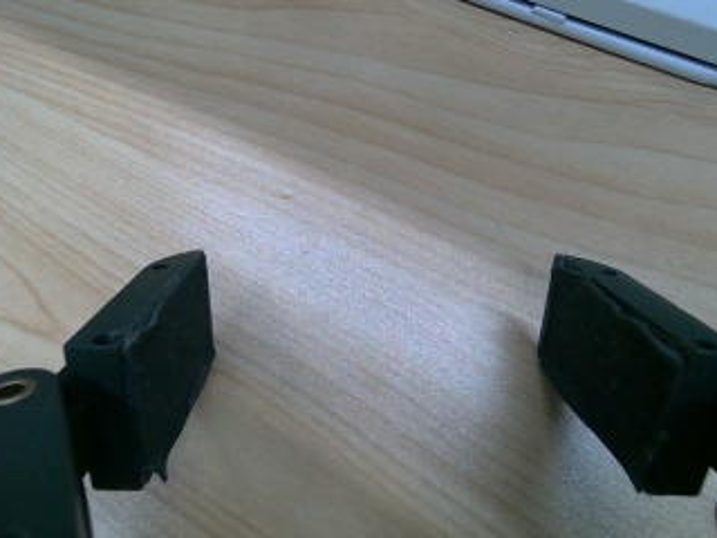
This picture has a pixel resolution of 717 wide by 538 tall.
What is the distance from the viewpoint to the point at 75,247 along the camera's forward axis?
114mm

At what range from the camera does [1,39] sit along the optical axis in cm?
14.7

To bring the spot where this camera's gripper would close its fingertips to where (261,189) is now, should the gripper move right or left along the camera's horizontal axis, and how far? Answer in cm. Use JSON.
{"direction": "left", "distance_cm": 2.9}

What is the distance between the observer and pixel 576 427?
9.9 centimetres

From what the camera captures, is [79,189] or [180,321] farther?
[79,189]

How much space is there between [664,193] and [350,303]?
0.09 meters

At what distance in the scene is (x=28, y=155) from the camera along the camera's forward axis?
126 mm

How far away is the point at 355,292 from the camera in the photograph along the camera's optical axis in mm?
111

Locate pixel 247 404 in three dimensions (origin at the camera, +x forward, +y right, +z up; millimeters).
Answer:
(99, -23, -28)

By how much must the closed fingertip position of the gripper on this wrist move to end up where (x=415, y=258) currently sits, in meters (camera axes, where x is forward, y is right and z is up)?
(0.003, 0.009, 0.009)

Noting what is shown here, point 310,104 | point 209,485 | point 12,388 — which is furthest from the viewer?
point 310,104

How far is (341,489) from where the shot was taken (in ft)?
0.30

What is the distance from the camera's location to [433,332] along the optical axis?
0.11 m

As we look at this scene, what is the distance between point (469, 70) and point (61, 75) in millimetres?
122

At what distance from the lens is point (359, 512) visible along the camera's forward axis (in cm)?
9.0

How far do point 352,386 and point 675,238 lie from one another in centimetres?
8.7

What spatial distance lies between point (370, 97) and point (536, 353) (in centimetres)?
8.3

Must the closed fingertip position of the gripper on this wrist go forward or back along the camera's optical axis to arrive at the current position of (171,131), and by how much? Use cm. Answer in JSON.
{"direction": "forward", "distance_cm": 1.9}

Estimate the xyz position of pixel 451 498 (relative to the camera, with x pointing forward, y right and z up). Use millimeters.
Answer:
(92, 17, -43)

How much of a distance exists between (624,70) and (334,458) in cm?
14.0

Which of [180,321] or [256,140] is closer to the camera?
[180,321]

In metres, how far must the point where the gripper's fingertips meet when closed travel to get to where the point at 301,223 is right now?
0.03

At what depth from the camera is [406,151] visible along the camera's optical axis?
13.1cm

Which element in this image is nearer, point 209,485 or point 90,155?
point 209,485

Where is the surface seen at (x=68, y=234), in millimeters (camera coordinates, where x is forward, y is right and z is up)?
(115, -71, 9)

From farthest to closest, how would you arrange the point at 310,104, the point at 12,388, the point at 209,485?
the point at 310,104 → the point at 209,485 → the point at 12,388

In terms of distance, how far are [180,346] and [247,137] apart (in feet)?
0.24
